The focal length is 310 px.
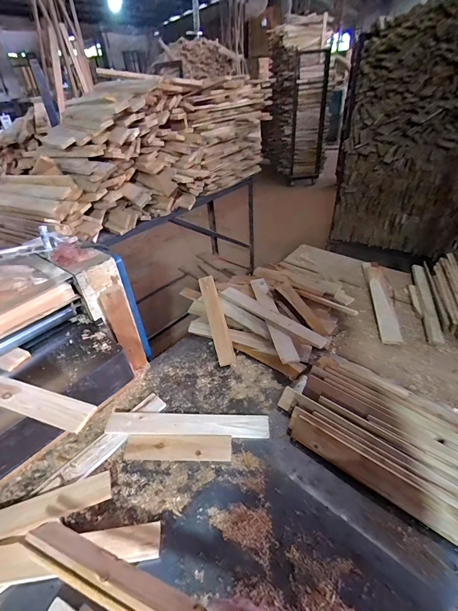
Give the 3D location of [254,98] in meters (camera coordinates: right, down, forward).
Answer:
(0.142, -1.206, 1.888)

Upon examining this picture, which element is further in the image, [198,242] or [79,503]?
[198,242]

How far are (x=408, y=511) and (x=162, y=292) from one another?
223.6 cm

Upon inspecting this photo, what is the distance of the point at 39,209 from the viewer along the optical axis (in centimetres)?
139.3

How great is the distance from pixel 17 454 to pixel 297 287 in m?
1.087

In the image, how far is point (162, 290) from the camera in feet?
8.531

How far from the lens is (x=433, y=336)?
110.3 centimetres

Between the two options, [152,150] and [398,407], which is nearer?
[398,407]

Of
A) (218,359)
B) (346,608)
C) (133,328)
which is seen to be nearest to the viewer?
(346,608)

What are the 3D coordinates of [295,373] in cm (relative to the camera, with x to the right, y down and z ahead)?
(22.9, 23.6, 106.4)

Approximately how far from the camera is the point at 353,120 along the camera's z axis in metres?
2.420

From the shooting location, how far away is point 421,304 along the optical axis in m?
1.237

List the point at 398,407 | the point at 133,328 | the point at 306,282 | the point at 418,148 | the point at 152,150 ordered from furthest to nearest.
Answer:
the point at 418,148 > the point at 152,150 > the point at 306,282 > the point at 133,328 > the point at 398,407

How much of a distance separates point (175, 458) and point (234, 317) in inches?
23.17

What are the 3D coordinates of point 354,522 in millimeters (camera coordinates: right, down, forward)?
(288, 499, 699)

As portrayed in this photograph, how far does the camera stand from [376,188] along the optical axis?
8.230 feet

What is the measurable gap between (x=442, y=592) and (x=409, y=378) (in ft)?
1.808

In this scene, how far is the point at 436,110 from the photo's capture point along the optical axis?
83.30 inches

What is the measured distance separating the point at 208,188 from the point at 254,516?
1585mm

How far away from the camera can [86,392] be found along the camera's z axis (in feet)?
2.584

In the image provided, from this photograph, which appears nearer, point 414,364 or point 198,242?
point 414,364

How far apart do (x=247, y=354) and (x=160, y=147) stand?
1111 millimetres

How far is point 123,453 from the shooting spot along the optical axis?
861 millimetres
